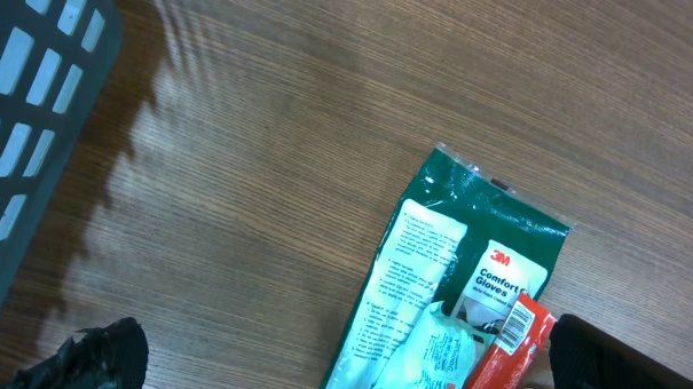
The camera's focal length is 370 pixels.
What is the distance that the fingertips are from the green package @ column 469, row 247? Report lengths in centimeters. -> 19.4
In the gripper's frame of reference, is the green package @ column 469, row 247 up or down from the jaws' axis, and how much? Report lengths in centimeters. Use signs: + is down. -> 7.4
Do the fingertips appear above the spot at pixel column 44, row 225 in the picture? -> no
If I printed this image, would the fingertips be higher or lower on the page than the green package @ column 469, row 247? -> lower
